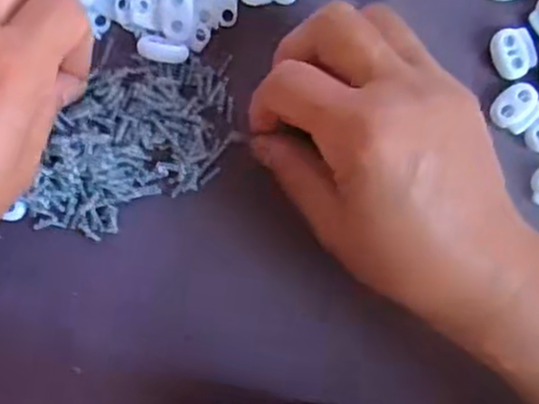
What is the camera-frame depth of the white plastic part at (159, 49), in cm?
30.1
